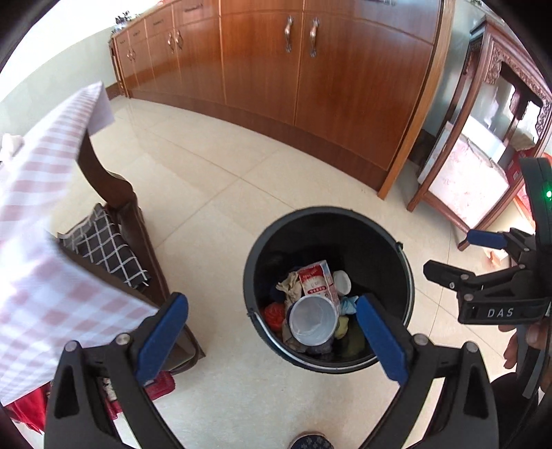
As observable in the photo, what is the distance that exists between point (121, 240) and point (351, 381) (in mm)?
637

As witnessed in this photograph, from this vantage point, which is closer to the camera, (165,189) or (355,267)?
(355,267)

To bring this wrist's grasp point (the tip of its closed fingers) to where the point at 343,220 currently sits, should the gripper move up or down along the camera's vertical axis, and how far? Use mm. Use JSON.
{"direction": "up", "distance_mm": 59}

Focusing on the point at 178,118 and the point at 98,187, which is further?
the point at 178,118

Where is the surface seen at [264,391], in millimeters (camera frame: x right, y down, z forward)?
(-12, 335, 363)

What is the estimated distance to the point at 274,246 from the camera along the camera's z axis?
32.1 centimetres

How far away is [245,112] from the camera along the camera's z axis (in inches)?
32.24

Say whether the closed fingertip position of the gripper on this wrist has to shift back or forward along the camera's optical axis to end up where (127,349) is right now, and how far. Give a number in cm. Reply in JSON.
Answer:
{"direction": "back", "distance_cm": 7.3}

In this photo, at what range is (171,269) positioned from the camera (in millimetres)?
515

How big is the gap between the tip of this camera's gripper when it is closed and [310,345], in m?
0.23

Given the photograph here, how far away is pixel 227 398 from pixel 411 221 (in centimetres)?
76.6

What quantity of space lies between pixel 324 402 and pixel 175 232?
59.7 centimetres

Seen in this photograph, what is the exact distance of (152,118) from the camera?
1.04m

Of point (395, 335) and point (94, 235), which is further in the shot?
point (94, 235)

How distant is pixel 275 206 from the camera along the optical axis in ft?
2.10

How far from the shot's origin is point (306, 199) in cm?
65.8

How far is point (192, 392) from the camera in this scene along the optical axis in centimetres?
34.9

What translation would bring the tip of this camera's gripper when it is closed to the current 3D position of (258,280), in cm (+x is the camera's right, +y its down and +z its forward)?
(-1.7, 3.0, 16.5)

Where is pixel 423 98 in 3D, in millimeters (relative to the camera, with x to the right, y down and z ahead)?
(399, -358, 351)

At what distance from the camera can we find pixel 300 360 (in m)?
0.20

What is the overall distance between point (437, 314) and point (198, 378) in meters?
0.66

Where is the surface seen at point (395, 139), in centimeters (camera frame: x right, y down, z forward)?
(37.4, -28.8, 50.3)

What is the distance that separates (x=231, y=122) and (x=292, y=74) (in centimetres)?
45.6

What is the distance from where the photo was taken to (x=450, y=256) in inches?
21.68

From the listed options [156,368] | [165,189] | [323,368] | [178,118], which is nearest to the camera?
[156,368]

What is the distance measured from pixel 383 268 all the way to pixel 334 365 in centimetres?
19.5

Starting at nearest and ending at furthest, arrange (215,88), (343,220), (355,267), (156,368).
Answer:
(156,368) < (343,220) < (355,267) < (215,88)
